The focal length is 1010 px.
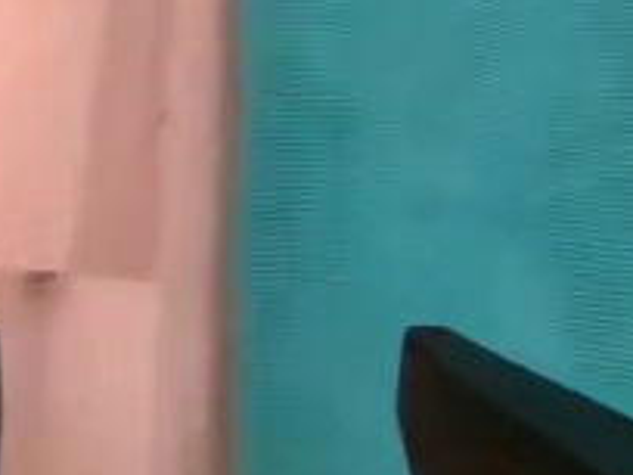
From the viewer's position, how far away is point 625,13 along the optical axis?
0.22 metres

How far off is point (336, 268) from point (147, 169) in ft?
0.13

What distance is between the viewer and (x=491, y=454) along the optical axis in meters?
0.09

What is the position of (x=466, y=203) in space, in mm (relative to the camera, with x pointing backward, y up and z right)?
(-200, 7, 27)

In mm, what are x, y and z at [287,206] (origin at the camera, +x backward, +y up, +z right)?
(-191, 6, -6)

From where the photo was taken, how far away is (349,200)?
19.4cm

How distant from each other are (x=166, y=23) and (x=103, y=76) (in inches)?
0.68

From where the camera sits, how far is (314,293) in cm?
18.8

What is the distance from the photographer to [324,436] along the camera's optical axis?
0.18m

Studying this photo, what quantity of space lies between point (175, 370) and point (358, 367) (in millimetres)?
33

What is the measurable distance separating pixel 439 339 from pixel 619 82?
0.416ft

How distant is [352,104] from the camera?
0.20 meters

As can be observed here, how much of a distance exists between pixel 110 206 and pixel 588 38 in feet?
0.34

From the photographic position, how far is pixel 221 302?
0.614ft

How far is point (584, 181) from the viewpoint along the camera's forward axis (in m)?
0.21

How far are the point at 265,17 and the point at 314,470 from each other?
0.09 m

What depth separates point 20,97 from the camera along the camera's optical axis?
0.19 metres

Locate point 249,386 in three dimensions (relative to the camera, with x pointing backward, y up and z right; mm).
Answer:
(-181, -26, -13)
